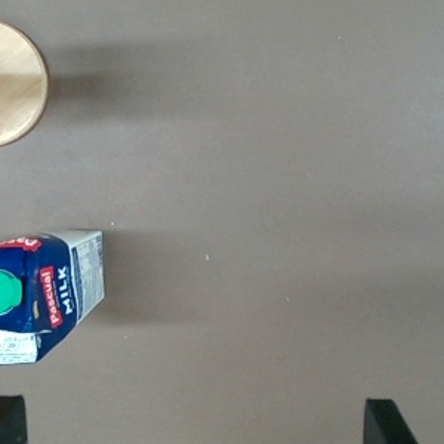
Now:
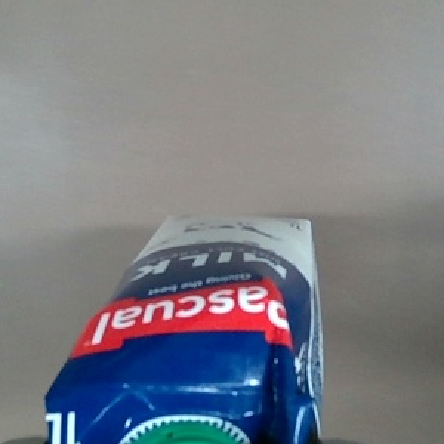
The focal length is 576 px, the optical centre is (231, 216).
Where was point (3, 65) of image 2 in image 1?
[216, 112]
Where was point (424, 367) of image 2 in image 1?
out of view
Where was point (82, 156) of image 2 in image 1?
[267, 172]
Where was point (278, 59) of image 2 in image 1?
[399, 106]
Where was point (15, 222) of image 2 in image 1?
[221, 217]
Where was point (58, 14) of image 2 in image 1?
[253, 77]
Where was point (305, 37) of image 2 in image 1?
[417, 91]
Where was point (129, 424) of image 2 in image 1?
moved
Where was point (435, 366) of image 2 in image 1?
out of view
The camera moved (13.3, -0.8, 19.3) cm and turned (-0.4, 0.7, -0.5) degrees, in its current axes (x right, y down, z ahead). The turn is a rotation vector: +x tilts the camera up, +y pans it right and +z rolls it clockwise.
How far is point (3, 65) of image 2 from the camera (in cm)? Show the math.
In image 1: (216, 112)
Lens distortion: small
With the camera's turn undone = (216, 112) rotated by (0.4, -0.7, 0.5) degrees = (210, 108)
Parallax in x = 210 − 3 = 207 px
Pixels from centre = 210 − 231 = -21 px
Depth = (focal length × move right − pixels from centre × move ahead) / parallax = (576 × 13.3 − (-21) × 19.3) / 207 = (7660.8 − (-405.3)) / 207 = 8066.1 / 207 = 39.0 cm
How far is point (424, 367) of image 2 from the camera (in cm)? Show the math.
In image 1: out of view, so can't triangulate
Estimated depth ≈ 41.6 cm
